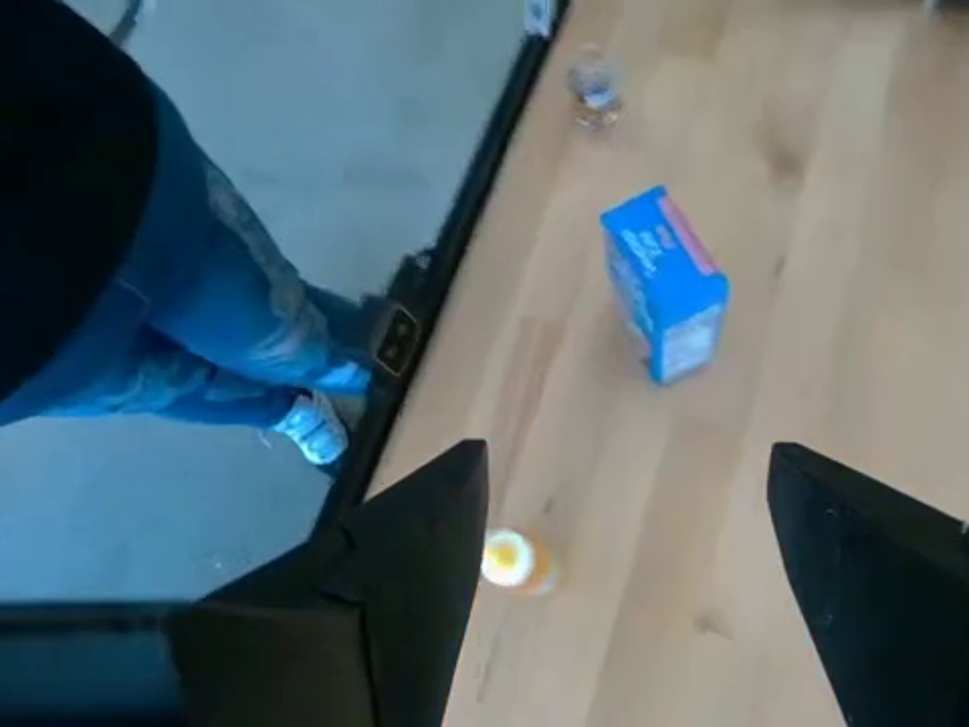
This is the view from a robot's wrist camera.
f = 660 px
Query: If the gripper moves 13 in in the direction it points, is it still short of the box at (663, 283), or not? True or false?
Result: false
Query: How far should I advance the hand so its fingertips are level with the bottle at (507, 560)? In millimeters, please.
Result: approximately 179 mm
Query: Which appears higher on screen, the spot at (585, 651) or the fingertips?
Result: the fingertips
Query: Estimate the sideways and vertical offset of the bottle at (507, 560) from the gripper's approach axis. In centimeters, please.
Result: left by 4.5 cm and down by 15.6 cm
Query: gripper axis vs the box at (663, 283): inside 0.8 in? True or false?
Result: false
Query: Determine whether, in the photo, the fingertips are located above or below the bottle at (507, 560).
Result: above
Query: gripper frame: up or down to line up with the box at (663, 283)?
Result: down
